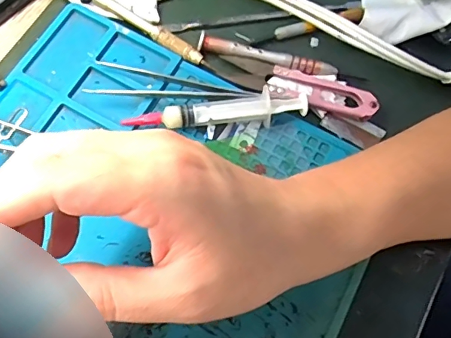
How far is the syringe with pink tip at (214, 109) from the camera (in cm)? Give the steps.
Edge pixels: (123, 126), (304, 93)
Actual size ≈ 11.5 cm
Size in pixels = √((304 - 123)² + (126 - 93)²) = 184 px
Focal length ≈ 470 px
Distance = focal length · actual size / size in pixels = 470 · 11.5 / 184 = 29.4 cm
